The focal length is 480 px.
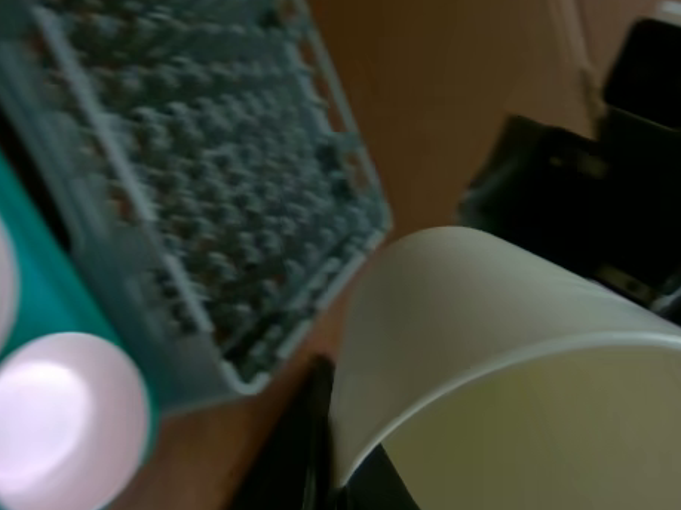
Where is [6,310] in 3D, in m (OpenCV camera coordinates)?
(-0.231, 0.039, 0.325)

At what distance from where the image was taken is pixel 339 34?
88.1 cm

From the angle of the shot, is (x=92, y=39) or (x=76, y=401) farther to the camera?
(x=92, y=39)

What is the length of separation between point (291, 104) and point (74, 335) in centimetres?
49.2

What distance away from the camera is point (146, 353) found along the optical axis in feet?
1.310

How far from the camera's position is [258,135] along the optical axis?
2.065ft

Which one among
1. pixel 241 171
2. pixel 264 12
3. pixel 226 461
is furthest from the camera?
pixel 264 12

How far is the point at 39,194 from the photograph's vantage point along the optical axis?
0.370 metres

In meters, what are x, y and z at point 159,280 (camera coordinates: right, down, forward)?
(-0.141, 0.020, 0.371)

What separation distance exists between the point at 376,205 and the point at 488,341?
735 millimetres

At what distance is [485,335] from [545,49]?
85.1 centimetres

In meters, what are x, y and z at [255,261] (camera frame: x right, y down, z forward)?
(-0.099, 0.008, 0.560)

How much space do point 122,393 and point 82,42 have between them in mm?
296

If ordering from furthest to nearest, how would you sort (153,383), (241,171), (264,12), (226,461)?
(264,12) → (241,171) → (226,461) → (153,383)

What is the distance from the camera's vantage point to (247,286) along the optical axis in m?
0.536

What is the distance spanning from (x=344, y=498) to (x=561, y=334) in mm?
38

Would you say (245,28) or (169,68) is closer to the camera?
(169,68)

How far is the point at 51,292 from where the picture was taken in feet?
1.218

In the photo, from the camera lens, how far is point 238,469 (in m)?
0.494

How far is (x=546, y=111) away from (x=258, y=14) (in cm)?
49.9

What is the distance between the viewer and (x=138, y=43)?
46.6 cm

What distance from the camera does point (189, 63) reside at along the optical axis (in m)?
0.528
